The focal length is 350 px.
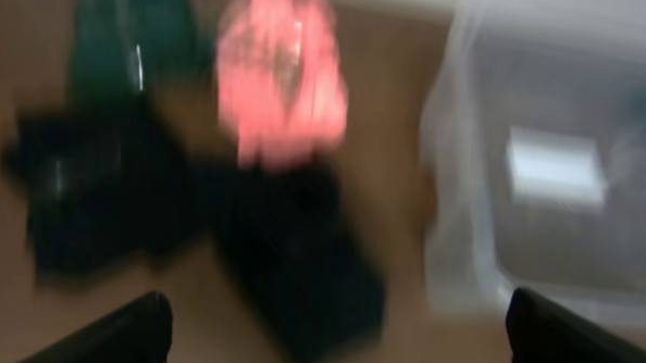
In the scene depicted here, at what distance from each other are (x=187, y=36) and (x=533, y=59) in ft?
1.213

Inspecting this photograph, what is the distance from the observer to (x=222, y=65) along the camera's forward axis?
0.380 meters

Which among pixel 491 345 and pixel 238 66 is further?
pixel 238 66

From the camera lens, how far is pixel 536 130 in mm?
433

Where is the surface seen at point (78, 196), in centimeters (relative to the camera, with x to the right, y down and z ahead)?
(-19.5, 1.2, 28.5)

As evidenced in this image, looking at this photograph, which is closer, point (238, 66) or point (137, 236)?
point (137, 236)

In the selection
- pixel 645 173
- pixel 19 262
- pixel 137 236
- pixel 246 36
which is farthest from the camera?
pixel 645 173

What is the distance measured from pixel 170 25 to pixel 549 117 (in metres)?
0.463

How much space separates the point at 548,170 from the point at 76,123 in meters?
0.496

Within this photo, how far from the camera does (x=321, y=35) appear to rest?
41.4 centimetres

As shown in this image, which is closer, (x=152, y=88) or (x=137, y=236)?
(x=137, y=236)

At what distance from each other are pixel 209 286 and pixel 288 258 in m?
0.079

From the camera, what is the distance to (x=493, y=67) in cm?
38.9

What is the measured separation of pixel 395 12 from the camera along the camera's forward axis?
50.0 cm

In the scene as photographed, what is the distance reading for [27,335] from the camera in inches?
11.07

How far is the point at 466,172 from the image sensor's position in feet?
0.868

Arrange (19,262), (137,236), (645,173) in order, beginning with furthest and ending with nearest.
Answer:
(645,173) > (19,262) > (137,236)

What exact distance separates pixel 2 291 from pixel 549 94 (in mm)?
577

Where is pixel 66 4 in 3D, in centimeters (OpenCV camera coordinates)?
(-30.1, -20.8, 42.0)

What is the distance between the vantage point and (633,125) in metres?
0.446

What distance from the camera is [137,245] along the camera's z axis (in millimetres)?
302

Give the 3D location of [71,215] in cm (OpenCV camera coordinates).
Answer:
(-19.7, 2.7, 27.9)

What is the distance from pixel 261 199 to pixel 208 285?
0.298 feet
